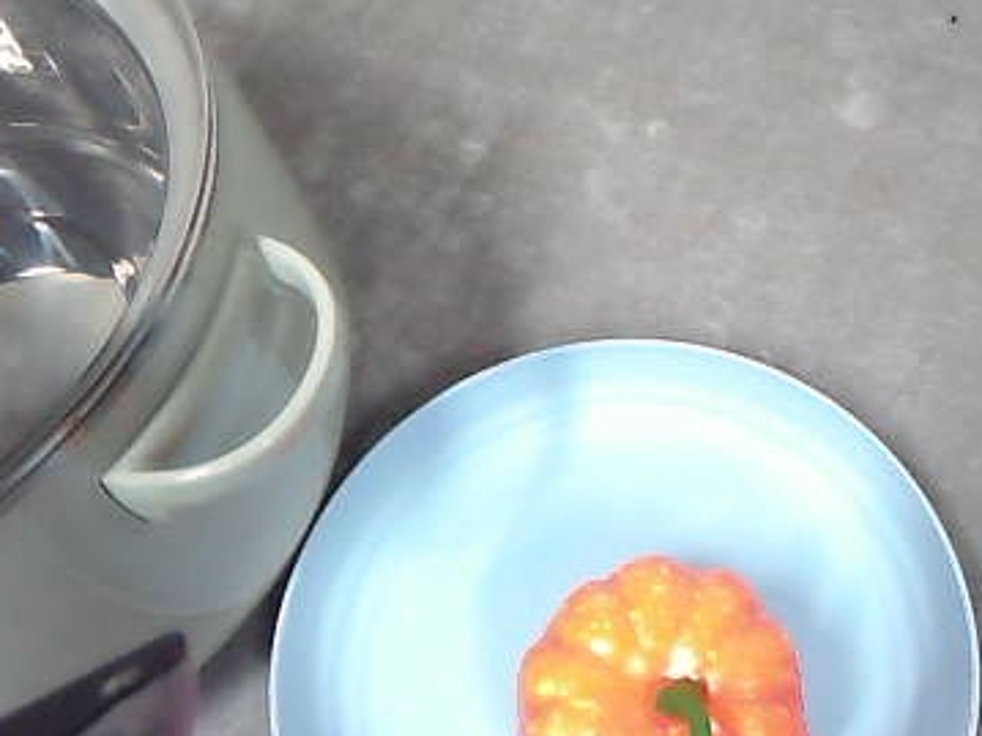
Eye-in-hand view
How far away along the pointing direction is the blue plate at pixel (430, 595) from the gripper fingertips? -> 23 cm in the pointing direction.
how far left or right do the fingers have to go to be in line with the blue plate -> Should be 6 cm left.
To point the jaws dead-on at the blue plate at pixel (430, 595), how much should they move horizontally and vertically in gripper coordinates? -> Move the gripper 6 cm left and 12 cm down.
